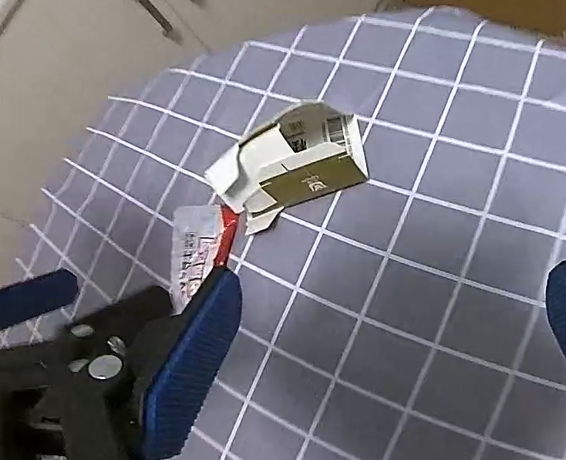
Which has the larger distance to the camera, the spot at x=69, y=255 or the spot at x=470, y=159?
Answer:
The spot at x=69, y=255.
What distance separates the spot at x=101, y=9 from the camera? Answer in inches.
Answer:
21.9 in.
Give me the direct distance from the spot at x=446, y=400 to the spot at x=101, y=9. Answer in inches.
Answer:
23.6 in.
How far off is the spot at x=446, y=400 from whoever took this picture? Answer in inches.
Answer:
7.8 in.
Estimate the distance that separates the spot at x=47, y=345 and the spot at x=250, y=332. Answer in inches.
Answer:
5.2 in.
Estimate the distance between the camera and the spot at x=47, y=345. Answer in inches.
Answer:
5.3 in.
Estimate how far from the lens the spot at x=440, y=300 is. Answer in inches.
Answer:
8.3 in.
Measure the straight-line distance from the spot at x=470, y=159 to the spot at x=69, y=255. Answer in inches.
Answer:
11.4 in.
